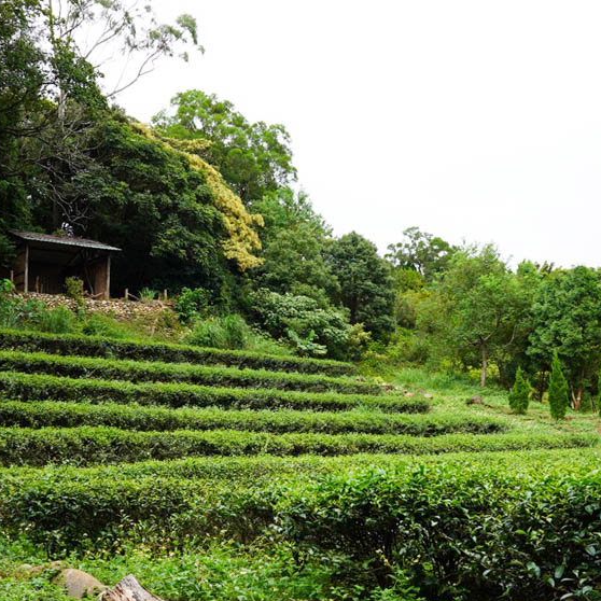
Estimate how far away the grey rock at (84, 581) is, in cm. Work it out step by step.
Edge pixels: (59, 573), (100, 593)
True size ~ 31.1 cm
Size in the image = sqrt((100 - 59)**2 + (593 - 573)**2) = 46 px
Focal length ~ 640 px
Depth = focal length * true size / size in the image = 640 * 31.1 / 46 = 432.7 cm
